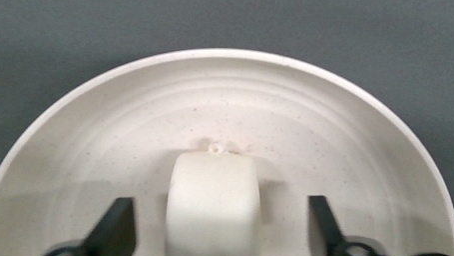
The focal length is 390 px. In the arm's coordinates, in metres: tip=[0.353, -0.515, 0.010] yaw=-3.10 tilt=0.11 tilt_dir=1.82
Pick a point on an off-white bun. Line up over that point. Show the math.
Off-white bun: pixel (213, 239)
Going straight down, the gripper lands at: (222, 228)
Gap right in the image ≈ -0.003 m
Gap up in the image ≈ 0.007 m (as if seen from straight overhead; perspective puts the point's pixel below the landing spot)
Image right, in the arm's axes = (cos(yaw), sin(yaw)) = (cos(-3.10), sin(-3.10)) = (-0.999, -0.042)
Image up, in the arm's axes = (-sin(yaw), cos(yaw)) = (0.042, -0.999)
Move = gap right × image right + gap up × image up = -0.003 × (-0.999, -0.042) + 0.007 × (0.042, -0.999) = (0.003, -0.007) m
Goal = tip + move = (0.353, -0.515) + (0.003, -0.007) = (0.356, -0.522) m
Length of the move = √(0.003² + (-0.007)²) = 0.008 m
Already lined up (within 0.02 m)? 0.008 < 0.02, so yes
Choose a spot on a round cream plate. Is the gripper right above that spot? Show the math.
Round cream plate: pixel (224, 66)
Going straight down, the gripper lands at: (222, 228)
Gap right in the image ≈ 0.003 m
Gap up in the image ≈ 0.069 m
Image right, in the arm's axes = (cos(yaw), sin(yaw)) = (cos(-3.10), sin(-3.10)) = (-0.999, -0.042)
Image up, in the arm's axes = (-sin(yaw), cos(yaw)) = (0.042, -0.999)
Move = gap right × image right + gap up × image up = 0.003 × (-0.999, -0.042) + 0.069 × (0.042, -0.999) = (0.000, -0.069) m
Goal = tip + move = (0.353, -0.515) + (0.000, -0.069) = (0.353, -0.584) m
Length of the move = √(0.000² + (-0.069)²) = 0.069 m
Lined up (within 0.02 m)? 0.069 ≥ 0.02, so no
